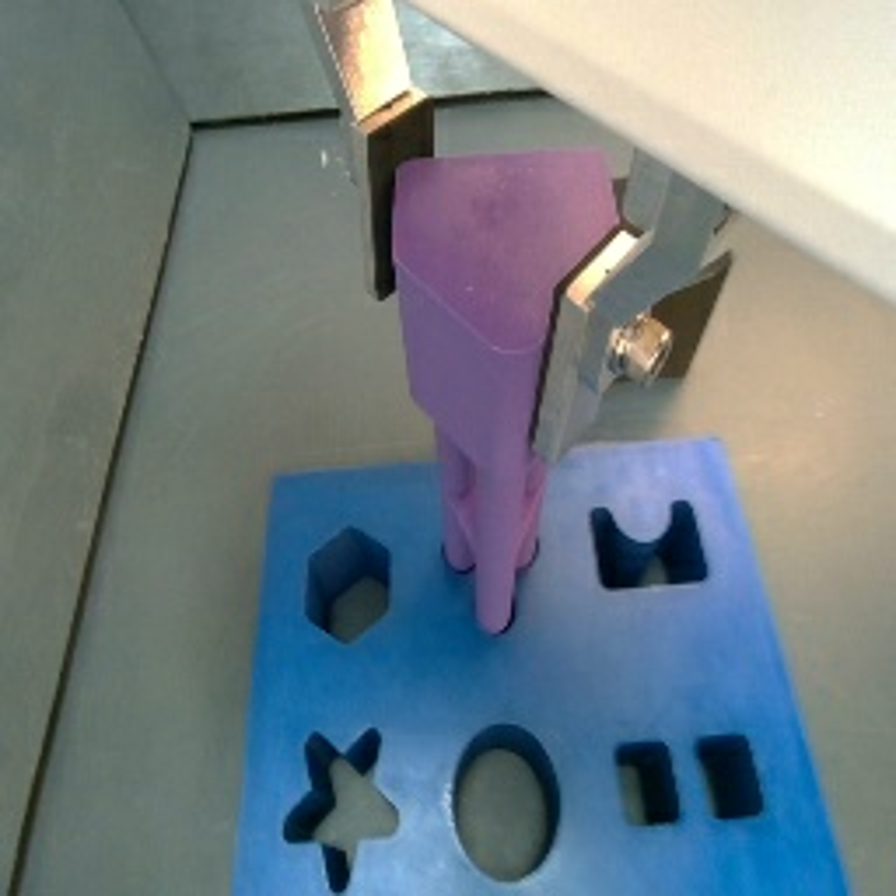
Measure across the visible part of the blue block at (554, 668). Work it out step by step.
True size: about 22.5 cm
Edge pixels: (257, 668), (782, 668)
Apparent size = 782 - 257 = 525 px
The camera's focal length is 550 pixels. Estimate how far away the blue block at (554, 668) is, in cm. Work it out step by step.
Depth = focal length * true size / apparent size = 550 * 22.5 / 525 = 23.6 cm
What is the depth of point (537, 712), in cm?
22.8
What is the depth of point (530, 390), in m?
0.15
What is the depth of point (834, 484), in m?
0.32
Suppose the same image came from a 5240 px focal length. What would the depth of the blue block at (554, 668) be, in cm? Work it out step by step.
Depth = focal length * true size / apparent size = 5240 * 22.5 / 525 = 224.6 cm
